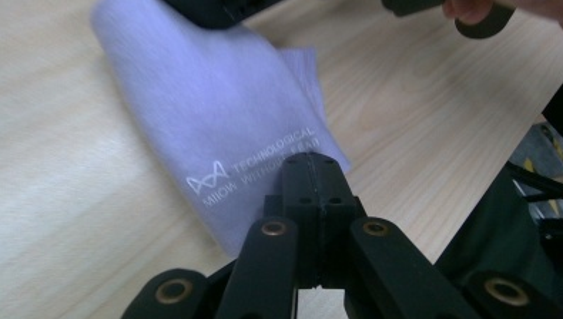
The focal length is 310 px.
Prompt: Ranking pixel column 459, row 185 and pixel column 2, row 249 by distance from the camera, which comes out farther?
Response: pixel column 459, row 185

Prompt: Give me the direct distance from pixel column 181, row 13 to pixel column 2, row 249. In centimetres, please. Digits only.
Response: 9

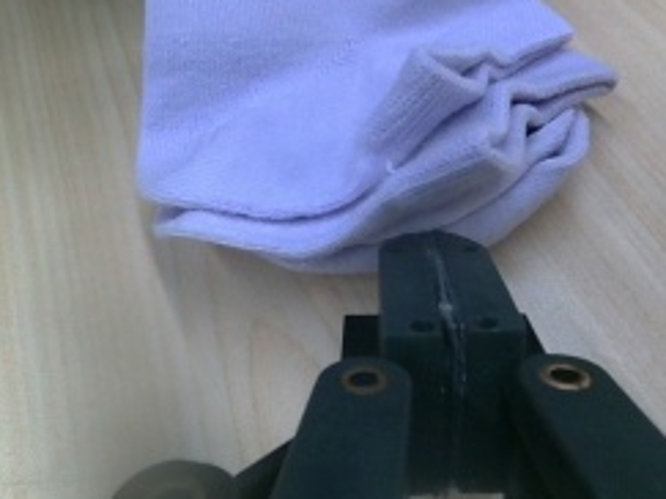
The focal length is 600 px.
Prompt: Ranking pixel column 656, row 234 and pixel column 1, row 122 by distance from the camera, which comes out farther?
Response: pixel column 1, row 122

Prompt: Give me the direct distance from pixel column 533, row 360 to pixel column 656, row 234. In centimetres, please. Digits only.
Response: 6

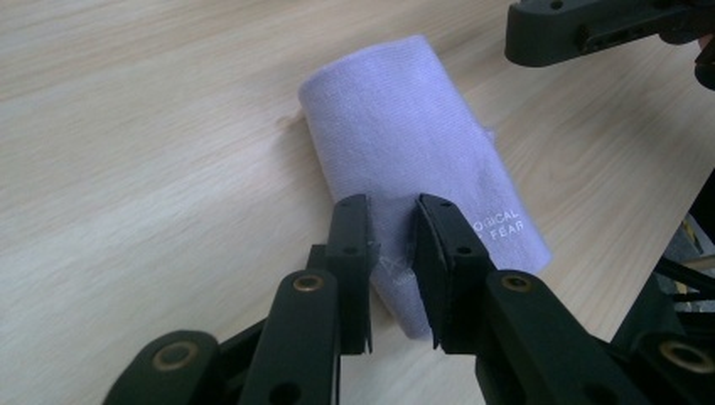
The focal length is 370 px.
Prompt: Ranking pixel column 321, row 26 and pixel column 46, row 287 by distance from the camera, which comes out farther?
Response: pixel column 321, row 26

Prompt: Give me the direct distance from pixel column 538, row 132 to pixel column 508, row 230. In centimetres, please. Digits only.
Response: 10

